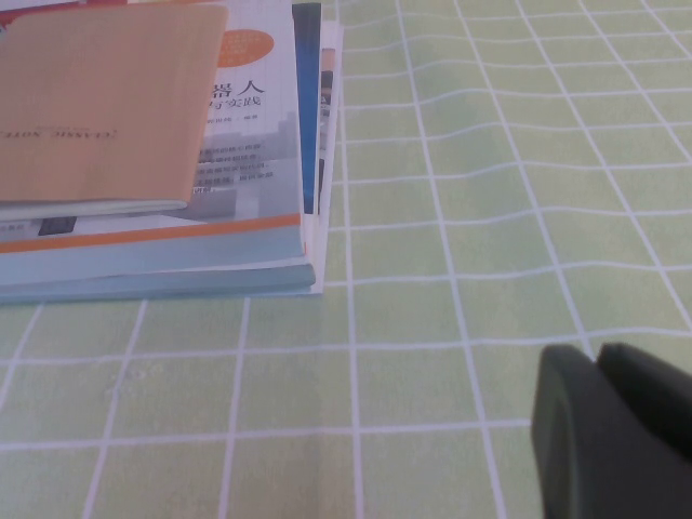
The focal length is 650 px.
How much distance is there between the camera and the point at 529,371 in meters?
0.26

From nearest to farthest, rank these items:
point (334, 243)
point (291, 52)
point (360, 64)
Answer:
point (334, 243), point (291, 52), point (360, 64)

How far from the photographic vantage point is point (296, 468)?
23.8cm

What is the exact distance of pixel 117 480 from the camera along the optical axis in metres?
0.24

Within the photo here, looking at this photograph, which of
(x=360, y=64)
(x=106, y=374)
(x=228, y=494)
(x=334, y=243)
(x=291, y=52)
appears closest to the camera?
(x=228, y=494)

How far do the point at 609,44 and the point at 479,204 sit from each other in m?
0.20

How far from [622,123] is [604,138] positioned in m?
0.02

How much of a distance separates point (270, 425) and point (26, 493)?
91 mm

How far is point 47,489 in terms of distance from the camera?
0.787 feet

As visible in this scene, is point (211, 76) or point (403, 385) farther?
point (211, 76)

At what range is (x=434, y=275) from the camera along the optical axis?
0.31m

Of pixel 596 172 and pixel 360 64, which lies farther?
pixel 360 64

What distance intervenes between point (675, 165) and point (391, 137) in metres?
0.15

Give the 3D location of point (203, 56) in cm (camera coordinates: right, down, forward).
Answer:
(-7.8, -12.3, 38.4)

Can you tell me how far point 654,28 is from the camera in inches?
18.35

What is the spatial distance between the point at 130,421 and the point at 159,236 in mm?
79

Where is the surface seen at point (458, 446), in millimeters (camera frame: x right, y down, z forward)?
(45, 66, 241)

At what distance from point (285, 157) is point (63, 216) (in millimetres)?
106

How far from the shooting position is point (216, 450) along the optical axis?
24.6cm

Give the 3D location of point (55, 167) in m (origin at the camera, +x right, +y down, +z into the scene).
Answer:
(-0.138, -0.049, 0.322)

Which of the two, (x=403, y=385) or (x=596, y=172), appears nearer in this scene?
(x=403, y=385)

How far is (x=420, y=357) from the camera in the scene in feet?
0.89

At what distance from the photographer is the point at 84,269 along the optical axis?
29.5 cm
